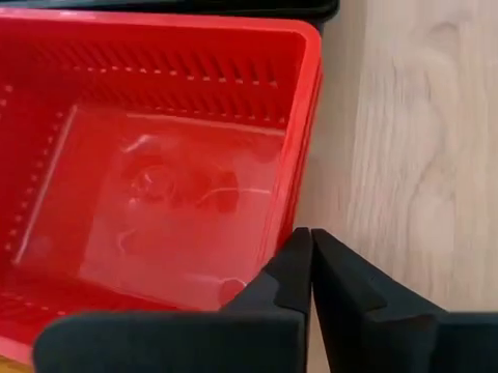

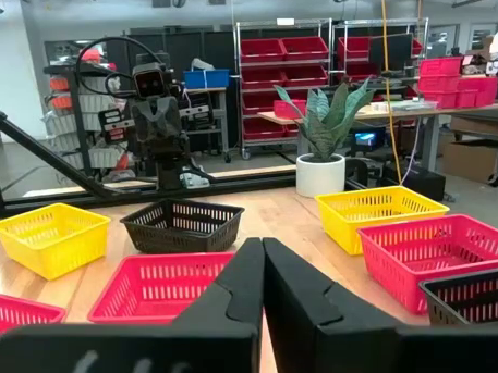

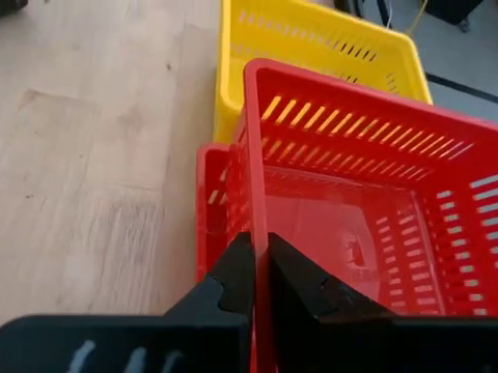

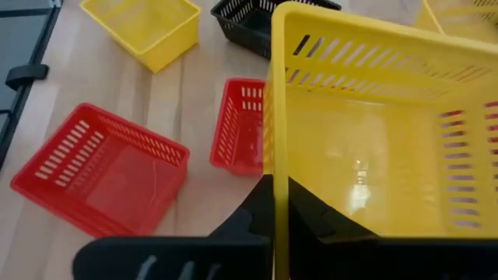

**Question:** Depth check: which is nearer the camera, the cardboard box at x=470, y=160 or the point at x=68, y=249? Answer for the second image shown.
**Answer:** The point at x=68, y=249.

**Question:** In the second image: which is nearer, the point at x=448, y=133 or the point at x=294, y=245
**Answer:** The point at x=294, y=245.

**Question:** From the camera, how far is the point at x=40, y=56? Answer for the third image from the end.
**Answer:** 4667mm.

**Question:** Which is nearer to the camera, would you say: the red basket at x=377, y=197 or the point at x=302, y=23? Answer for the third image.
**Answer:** The red basket at x=377, y=197.

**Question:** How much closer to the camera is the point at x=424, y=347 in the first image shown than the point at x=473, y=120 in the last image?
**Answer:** 128mm.

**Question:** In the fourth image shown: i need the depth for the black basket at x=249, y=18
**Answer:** 418mm.

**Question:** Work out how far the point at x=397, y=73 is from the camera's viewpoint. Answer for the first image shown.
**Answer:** 160mm.

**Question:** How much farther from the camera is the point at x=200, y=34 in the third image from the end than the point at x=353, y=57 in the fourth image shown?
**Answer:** 4132mm.

